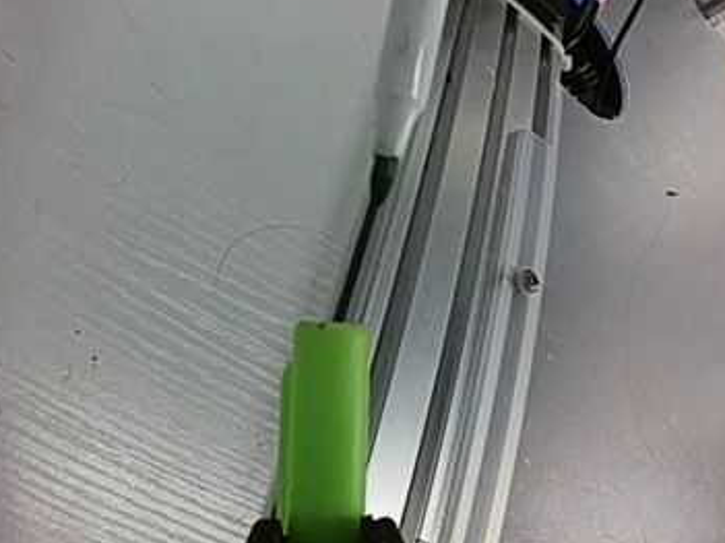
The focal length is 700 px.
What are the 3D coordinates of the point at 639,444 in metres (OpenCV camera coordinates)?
(0.143, 0.092, 0.340)

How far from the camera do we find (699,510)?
0.366 meters

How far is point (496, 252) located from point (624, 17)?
285 millimetres

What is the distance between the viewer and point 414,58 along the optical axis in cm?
9.7

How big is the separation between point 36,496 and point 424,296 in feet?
0.520

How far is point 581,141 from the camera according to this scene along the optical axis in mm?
380

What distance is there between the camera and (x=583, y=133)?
38.5 cm

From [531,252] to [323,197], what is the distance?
10.8cm

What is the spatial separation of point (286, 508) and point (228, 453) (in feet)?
0.419

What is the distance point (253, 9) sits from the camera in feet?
0.887

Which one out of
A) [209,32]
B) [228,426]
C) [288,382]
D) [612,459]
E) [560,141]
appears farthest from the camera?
[560,141]

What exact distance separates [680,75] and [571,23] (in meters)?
0.168

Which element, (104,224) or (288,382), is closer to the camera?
(288,382)

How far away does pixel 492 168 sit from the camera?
1.046 feet

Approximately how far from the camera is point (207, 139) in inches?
9.50

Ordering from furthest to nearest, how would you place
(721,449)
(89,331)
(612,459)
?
(721,449), (612,459), (89,331)

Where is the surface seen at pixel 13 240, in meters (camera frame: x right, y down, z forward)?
(-0.102, -0.007, 0.189)

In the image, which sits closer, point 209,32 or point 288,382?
point 288,382

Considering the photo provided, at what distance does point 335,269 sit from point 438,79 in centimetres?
11.4

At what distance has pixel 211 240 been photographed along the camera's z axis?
23.2cm

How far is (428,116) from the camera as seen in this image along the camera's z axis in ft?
0.999

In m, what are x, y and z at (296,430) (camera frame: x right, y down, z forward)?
(-0.009, 0.022, 0.096)
